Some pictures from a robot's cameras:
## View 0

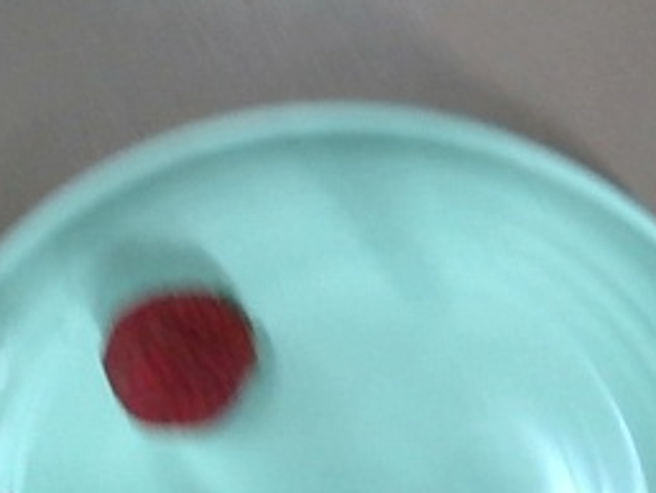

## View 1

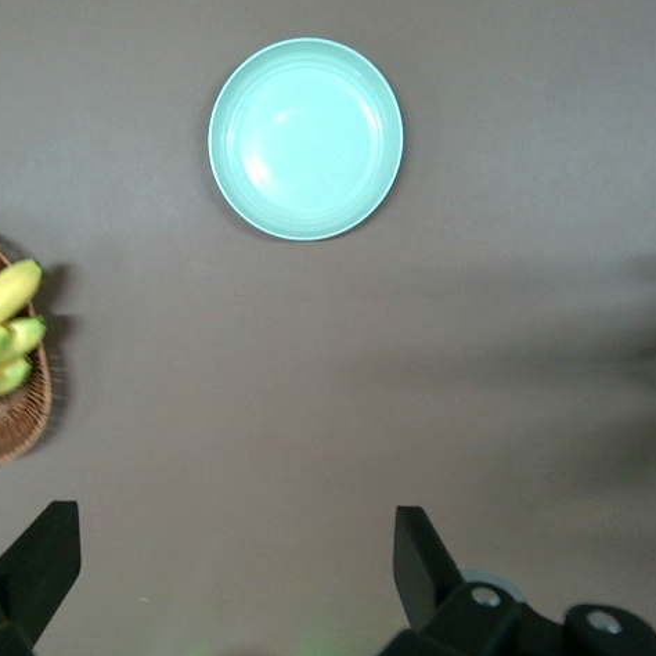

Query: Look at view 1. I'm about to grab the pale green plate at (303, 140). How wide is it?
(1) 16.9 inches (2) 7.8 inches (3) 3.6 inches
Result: (2) 7.8 inches
